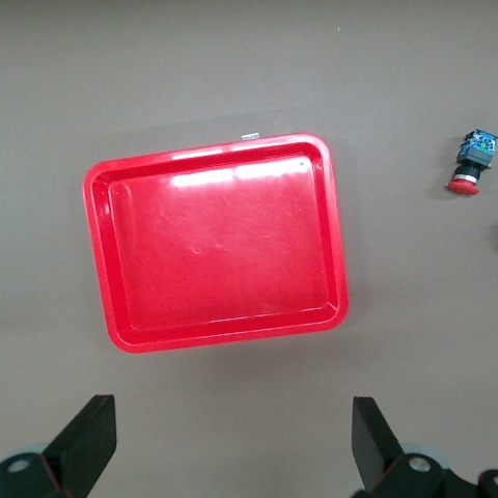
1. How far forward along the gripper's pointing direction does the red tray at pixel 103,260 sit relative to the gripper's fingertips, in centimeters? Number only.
38.0
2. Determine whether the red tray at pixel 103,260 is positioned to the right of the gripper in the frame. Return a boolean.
false
